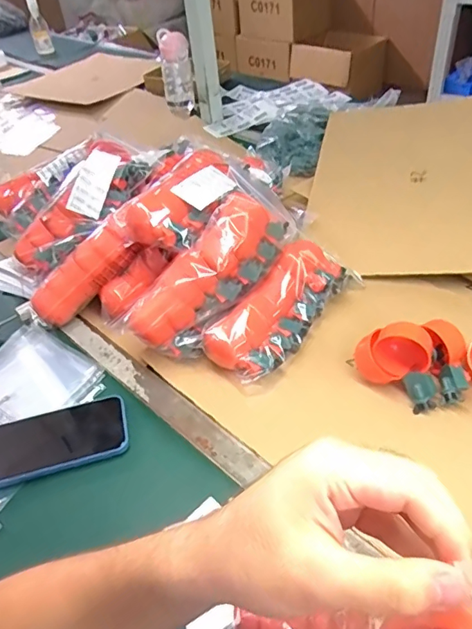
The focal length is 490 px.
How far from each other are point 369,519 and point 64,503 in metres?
0.374

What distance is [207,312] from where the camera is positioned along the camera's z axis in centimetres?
64.3

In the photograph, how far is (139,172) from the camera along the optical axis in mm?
736

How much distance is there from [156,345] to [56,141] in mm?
935

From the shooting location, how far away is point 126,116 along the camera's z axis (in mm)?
1411

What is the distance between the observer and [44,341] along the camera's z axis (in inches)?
27.75

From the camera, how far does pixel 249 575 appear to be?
227 mm

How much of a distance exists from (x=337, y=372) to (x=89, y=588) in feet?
1.317

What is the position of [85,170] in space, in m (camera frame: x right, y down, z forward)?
(-0.223, -0.215, 0.734)

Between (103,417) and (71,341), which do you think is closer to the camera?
(103,417)

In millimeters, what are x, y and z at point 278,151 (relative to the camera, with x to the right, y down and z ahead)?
(89, -339, 1025)

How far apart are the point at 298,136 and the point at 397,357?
0.601 m

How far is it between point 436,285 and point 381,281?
7.8 cm

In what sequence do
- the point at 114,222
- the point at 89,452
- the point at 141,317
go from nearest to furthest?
the point at 89,452 → the point at 141,317 → the point at 114,222

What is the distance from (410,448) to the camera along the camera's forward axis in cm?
54.1

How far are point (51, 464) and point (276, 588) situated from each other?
400mm

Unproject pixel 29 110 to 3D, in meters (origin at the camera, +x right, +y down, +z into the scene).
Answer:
(-0.592, -0.585, 1.414)

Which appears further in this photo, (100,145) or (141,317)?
(100,145)

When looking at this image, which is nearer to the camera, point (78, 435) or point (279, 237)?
point (78, 435)

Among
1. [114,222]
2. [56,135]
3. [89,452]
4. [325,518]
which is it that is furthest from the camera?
[56,135]

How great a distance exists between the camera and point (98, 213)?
29.43 inches

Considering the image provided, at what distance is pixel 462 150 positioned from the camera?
863 millimetres

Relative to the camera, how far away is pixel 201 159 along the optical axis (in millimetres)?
720
